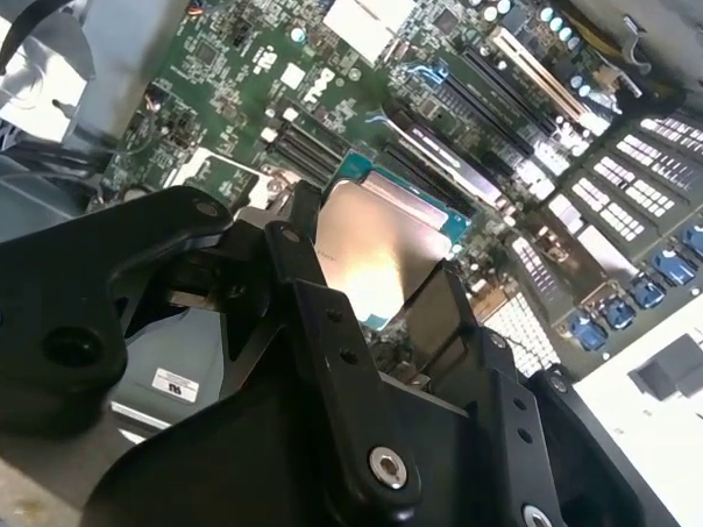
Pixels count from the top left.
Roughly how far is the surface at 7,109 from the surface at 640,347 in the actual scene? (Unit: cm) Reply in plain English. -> Roughly 36.2 centimetres.
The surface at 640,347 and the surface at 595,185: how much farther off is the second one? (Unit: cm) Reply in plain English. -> The gap is 7.7 centimetres.
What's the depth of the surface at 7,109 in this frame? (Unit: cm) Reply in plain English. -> I'd say 24.0 centimetres.
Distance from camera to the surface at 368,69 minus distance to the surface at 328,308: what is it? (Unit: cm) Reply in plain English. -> The surface at 368,69 is farther by 22.0 centimetres.
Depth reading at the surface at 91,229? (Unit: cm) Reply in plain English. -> Approximately 8.2 centimetres.
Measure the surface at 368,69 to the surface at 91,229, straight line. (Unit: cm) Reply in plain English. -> 26.5 centimetres or so.
